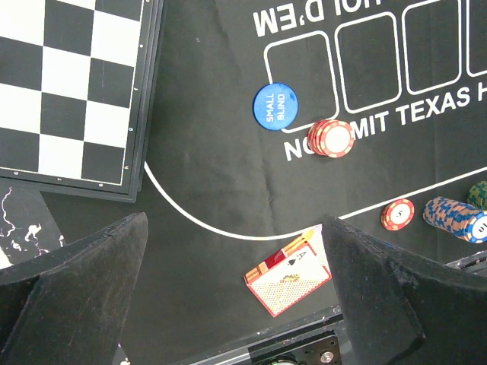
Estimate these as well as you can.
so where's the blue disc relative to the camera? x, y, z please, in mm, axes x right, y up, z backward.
41, 84, -318

